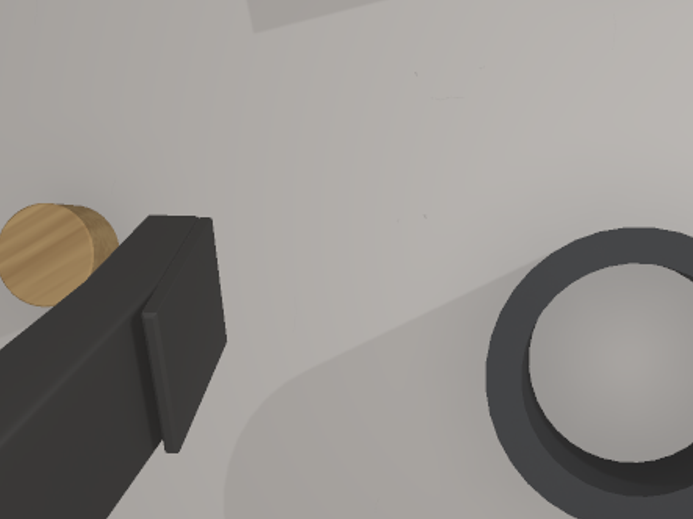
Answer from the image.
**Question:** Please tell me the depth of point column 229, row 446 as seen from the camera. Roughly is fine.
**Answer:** 378 mm

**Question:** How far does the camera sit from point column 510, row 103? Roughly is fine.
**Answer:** 348 mm

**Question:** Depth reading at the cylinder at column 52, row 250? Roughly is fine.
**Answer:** 371 mm

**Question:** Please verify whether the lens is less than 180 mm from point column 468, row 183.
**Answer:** no

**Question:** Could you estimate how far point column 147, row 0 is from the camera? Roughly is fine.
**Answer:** 384 mm

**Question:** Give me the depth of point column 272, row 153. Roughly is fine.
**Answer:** 372 mm

